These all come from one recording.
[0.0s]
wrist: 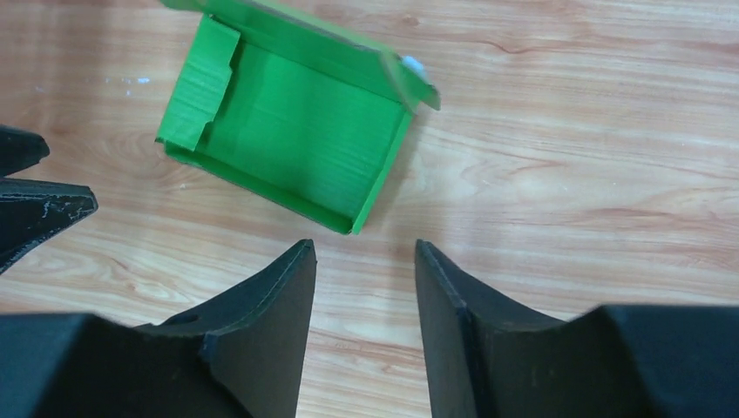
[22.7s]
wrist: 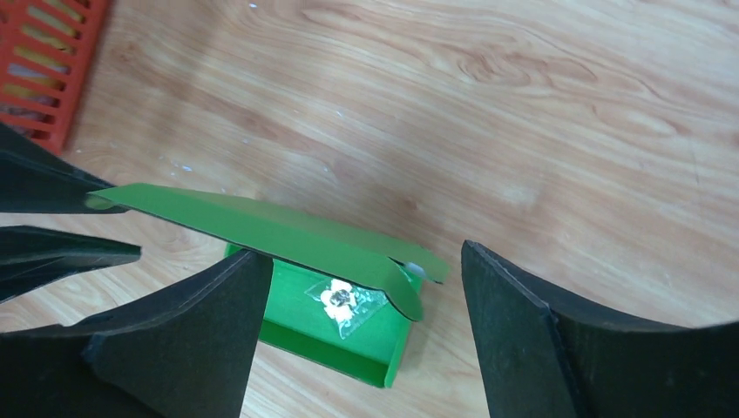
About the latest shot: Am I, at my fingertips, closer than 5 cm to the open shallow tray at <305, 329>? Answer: No.
